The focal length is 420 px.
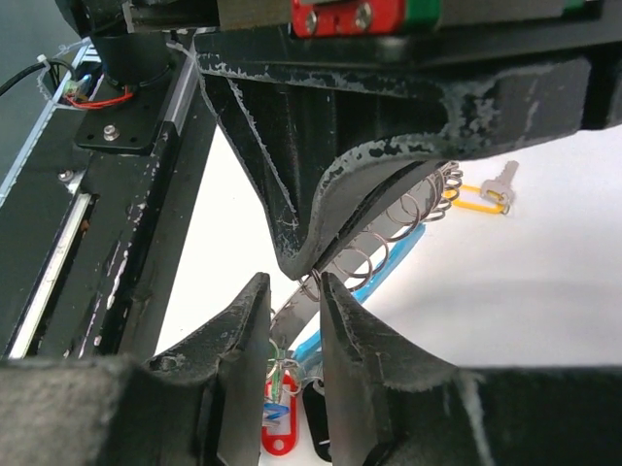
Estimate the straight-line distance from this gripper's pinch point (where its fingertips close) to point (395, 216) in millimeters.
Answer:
50

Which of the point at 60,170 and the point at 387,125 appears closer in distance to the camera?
the point at 387,125

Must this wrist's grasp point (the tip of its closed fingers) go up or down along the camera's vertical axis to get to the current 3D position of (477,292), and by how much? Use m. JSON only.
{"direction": "down", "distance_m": 0.027}

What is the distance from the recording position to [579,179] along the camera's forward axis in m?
0.360

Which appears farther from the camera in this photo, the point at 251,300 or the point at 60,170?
the point at 60,170

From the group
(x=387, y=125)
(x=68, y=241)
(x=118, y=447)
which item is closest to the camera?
(x=118, y=447)

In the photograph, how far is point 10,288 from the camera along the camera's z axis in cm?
30.2

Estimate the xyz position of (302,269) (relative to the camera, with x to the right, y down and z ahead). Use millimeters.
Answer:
(-3, 12, 144)

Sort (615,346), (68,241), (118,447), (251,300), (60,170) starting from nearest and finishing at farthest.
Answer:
(118,447) → (251,300) → (615,346) → (68,241) → (60,170)

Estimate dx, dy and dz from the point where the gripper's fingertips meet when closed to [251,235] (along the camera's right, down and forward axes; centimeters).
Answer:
(-4.1, -1.5, 18.1)

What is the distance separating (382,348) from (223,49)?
0.078 meters

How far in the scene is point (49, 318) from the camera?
0.974ft

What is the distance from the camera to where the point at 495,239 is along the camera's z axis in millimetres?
331

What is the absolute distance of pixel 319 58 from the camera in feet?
0.219

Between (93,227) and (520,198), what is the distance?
0.351 m

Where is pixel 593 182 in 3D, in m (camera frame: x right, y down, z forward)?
(0.240, -0.043, 0.359)

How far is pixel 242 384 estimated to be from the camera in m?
0.062

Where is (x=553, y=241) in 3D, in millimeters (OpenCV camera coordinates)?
(190, 6, 330)

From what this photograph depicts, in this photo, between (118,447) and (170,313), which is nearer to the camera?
(118,447)

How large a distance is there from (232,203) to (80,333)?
148mm

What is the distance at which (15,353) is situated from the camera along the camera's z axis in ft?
0.916

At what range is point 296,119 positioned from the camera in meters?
0.109

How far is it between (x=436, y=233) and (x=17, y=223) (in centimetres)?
33.7

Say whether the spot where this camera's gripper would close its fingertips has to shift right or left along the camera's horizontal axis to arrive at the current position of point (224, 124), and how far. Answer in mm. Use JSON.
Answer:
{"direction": "left", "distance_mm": 21}

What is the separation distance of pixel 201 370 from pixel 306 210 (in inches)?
2.49

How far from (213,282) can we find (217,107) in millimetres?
205

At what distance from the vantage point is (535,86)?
50 mm
